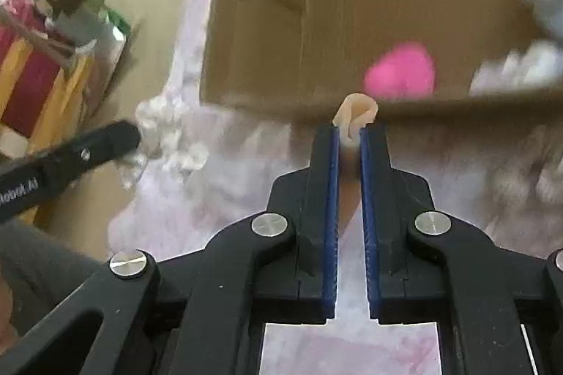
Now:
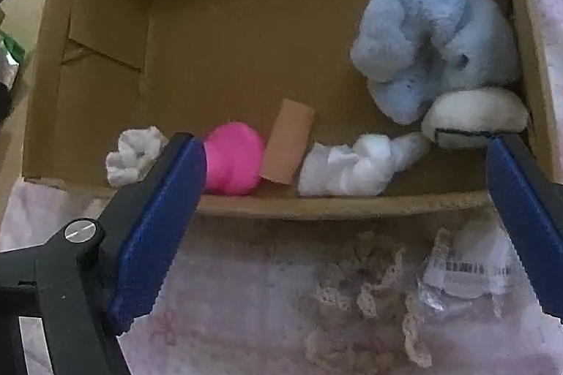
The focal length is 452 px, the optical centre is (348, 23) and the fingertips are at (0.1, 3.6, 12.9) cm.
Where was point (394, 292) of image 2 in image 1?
out of view
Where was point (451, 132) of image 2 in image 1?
out of view
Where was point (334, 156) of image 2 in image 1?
[508, 66]
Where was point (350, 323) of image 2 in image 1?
[529, 209]
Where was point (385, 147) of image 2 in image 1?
[552, 56]
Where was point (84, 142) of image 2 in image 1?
[257, 70]
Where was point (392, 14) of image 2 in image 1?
out of view
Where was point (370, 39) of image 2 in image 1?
out of view
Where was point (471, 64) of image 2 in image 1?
out of view
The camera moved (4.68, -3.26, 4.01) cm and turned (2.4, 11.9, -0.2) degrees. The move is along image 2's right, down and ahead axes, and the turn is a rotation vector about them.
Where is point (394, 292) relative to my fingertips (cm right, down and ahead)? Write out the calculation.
Same point in image 1: out of view, so can't triangulate
Depth ~ 17.3 cm
Right of the camera ~ 2.0 cm
Down from the camera ~ 11.8 cm
From the fingertips = (right, down, depth) - fingertips = (2.0, 11.8, 17.3) - (0.1, 3.6, 12.9) = (1.9, 8.2, 4.4) cm
Between the fingers? no
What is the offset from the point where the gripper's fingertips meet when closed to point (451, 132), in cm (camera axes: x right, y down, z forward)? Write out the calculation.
Same point in image 1: out of view, so can't triangulate
Depth ~ 19.2 cm
Right of the camera ~ 4.5 cm
Down from the camera ~ 4.8 cm
From the fingertips = (right, down, depth) - fingertips = (4.5, 4.8, 19.2) - (0.1, 3.6, 12.9) = (4.4, 1.2, 6.3) cm
Between the fingers? no
